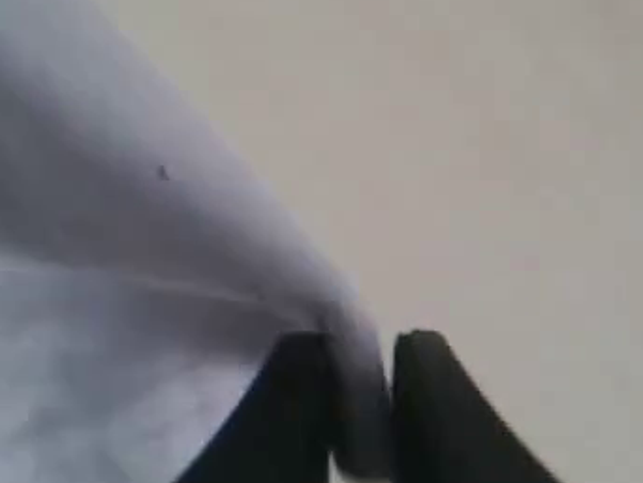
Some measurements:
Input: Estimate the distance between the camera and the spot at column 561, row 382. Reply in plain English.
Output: Around 27.8 centimeters.
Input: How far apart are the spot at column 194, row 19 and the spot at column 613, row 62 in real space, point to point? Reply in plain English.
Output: Around 14.1 centimeters, point to point.
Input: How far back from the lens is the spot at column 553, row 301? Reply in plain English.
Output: Roughly 27.9 centimeters from the viewpoint.
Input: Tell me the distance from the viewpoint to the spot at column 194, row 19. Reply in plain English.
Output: It's roughly 24.2 centimeters from the lens.
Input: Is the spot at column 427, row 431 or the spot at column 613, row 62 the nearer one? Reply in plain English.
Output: The closer one is the spot at column 427, row 431.
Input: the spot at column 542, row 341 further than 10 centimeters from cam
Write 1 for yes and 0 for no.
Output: 1
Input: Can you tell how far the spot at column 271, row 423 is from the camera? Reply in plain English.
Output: Approximately 9.4 centimeters.
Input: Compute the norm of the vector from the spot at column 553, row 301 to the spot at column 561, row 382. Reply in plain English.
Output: Around 2.3 centimeters, point to point.
